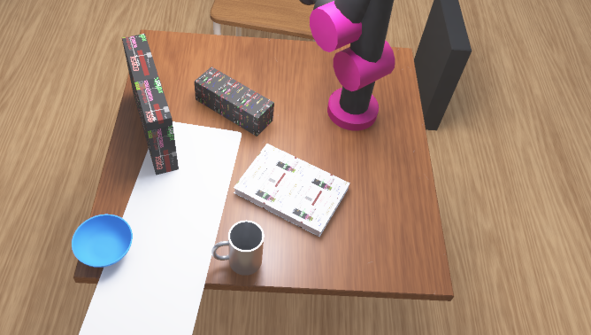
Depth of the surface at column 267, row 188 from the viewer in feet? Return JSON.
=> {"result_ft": 4.4}
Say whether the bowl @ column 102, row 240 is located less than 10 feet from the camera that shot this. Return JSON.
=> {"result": true}
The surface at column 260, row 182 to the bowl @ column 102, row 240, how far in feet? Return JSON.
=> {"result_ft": 1.2}
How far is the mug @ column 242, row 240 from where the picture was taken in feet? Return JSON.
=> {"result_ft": 4.1}
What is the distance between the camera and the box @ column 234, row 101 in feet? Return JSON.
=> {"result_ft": 4.7}
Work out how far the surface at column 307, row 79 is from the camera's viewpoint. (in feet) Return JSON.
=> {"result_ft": 5.2}
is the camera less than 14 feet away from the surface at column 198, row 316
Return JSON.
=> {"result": true}
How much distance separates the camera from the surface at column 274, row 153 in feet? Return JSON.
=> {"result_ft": 4.6}
